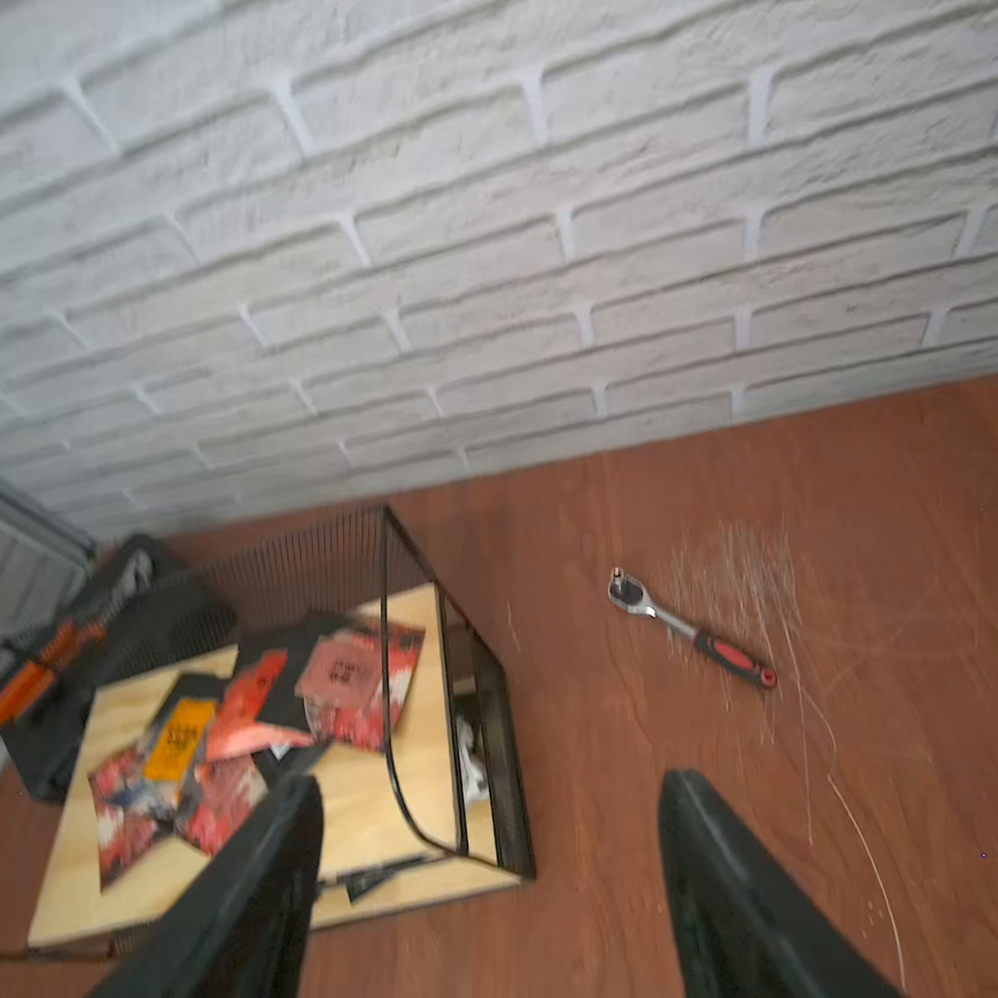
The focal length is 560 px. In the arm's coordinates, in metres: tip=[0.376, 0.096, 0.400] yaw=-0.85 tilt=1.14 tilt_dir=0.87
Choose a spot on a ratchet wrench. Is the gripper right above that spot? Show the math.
Ratchet wrench: at (629, 594)
Where the gripper would land: (668, 923)
Error right in the image ≈ 0.005 m (as if seen from straight overhead; perspective puts the point's pixel left of the landing spot)
Error up in the image ≈ 0.231 m
Image right, in the arm's axes = (cos(yaw), sin(yaw)) = (cos(-0.85), sin(-0.85)) = (0.660, -0.751)
Image up, in the arm's axes = (-sin(yaw), cos(yaw)) = (0.751, 0.660)
Move = error right × image right + error up × image up = 0.005 × (0.660, -0.751) + 0.231 × (0.751, 0.660) = (0.177, 0.149) m
Target = tip + move = (0.376, 0.096) + (0.177, 0.149) = (0.553, 0.245) m
Distance to move = √(0.177² + 0.149²) = 0.231 m
Lined up (within 0.02 m)? 0.231 ≥ 0.02, so no
